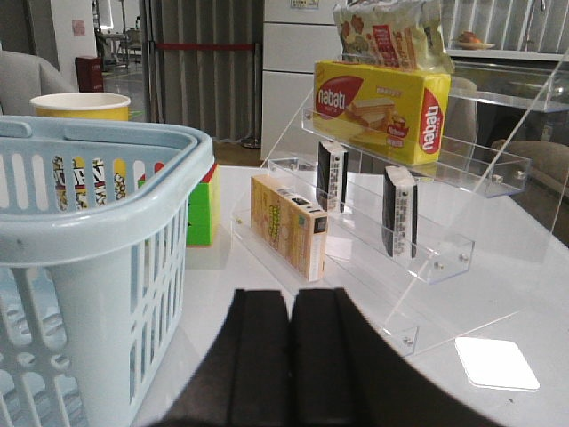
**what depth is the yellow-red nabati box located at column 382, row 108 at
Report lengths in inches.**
~18.9in

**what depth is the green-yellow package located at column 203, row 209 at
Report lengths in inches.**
~22.2in

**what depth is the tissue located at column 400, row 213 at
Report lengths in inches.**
~15.7in

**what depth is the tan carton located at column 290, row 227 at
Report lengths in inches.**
~20.2in

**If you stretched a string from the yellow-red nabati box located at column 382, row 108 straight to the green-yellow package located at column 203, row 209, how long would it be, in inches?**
~10.0in

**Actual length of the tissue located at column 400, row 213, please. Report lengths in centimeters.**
~8.4cm

